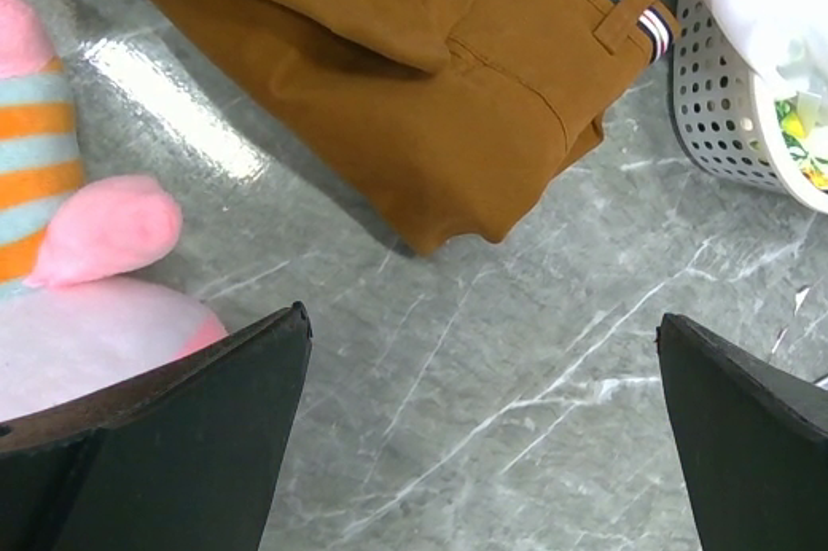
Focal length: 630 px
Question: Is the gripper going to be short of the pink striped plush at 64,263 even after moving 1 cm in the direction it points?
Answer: Yes.

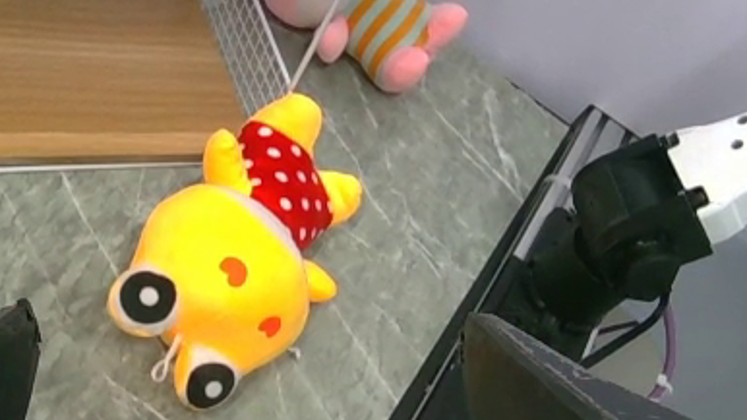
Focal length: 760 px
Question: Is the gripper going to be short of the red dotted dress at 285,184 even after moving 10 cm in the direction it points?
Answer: Yes.

